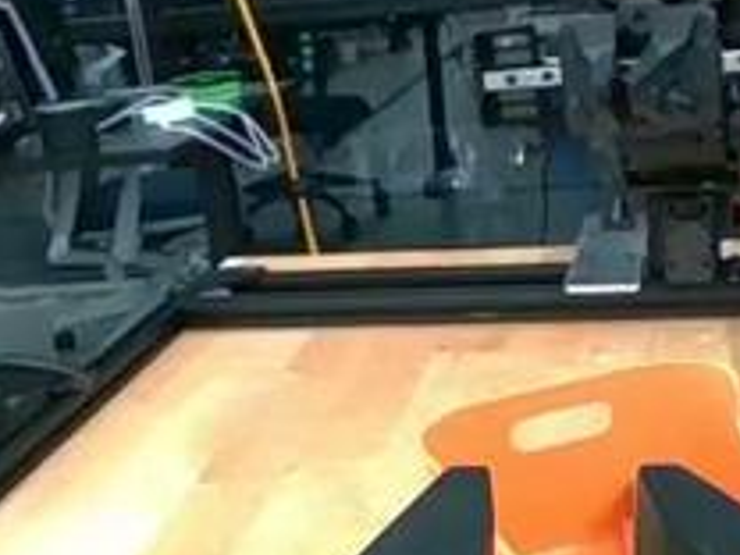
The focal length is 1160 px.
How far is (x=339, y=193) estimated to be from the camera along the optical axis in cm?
395.6

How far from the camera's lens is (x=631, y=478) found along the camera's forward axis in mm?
491

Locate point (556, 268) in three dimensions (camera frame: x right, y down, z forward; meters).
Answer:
(0.141, -0.006, 0.855)

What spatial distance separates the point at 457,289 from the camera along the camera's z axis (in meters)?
0.836

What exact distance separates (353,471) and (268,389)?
134 mm

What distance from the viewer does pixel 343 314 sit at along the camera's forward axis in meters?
0.830

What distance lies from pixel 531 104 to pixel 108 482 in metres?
0.306

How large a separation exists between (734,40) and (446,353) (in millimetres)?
270

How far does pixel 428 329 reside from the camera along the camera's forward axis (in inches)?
31.54

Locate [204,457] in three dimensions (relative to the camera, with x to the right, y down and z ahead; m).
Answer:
(-0.090, 0.100, 0.645)

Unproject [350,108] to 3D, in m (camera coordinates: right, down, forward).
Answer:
(-0.058, -0.576, 3.983)

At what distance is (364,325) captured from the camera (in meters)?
0.823

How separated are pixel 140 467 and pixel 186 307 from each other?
237mm

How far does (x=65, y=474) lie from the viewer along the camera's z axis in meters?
0.645

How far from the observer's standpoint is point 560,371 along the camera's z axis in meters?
0.705

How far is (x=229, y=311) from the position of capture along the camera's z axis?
2.799 ft

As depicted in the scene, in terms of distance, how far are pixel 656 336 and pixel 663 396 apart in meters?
0.265
